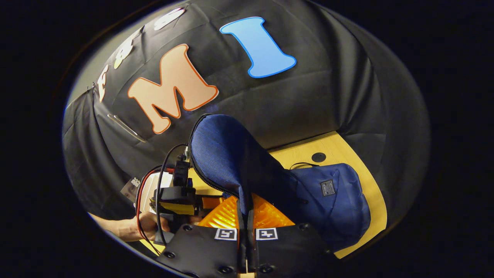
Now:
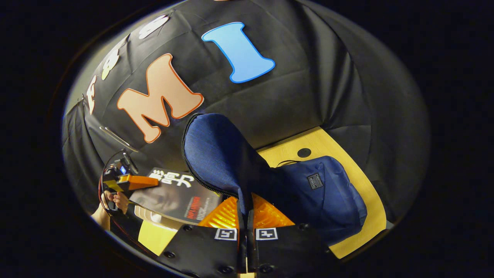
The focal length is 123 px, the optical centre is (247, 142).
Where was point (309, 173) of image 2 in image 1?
[323, 179]
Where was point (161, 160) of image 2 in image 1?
[167, 152]
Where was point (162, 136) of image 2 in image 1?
[171, 128]
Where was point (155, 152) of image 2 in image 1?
[163, 144]
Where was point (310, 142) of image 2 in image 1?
[325, 147]
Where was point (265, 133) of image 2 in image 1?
[280, 133]
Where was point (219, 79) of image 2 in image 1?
[237, 72]
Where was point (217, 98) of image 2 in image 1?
[232, 92]
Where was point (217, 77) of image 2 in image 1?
[234, 71]
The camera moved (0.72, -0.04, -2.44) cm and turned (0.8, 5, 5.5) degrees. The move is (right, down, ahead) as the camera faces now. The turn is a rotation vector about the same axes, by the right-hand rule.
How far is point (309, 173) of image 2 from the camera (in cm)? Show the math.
In image 1: (323, 179)
Lens distortion: too large to triangulate
Depth ~ 29.6 cm
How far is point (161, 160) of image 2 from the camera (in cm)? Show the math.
In image 1: (167, 152)
Lens distortion: too large to triangulate
Depth ~ 52.8 cm
